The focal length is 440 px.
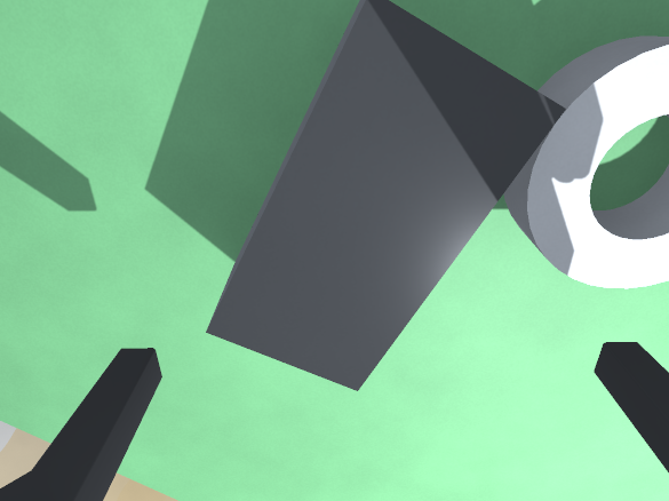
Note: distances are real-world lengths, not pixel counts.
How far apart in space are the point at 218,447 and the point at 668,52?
0.191 m

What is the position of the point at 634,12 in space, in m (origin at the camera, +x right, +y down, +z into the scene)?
(0.073, -0.058, 0.106)

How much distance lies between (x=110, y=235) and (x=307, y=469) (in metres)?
0.124

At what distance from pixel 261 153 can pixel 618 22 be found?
0.096 metres

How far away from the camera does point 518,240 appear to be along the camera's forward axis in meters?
0.135

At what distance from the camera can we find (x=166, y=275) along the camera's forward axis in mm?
142

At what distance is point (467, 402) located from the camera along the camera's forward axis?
0.168m

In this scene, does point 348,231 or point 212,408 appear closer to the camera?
point 348,231

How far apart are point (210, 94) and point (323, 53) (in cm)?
3.1

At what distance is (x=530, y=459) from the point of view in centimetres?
18.3

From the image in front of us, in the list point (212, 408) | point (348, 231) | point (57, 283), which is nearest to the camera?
point (348, 231)

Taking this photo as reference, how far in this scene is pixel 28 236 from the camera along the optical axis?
135 mm

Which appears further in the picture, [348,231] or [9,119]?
[9,119]

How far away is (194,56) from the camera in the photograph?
111mm

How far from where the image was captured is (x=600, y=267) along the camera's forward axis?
11.7 cm

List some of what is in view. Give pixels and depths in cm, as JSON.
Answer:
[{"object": "block", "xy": [377, 193], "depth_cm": 9.1}]

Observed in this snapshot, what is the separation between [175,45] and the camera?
11.0cm

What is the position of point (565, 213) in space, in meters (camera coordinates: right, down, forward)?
(0.058, -0.009, 0.110)
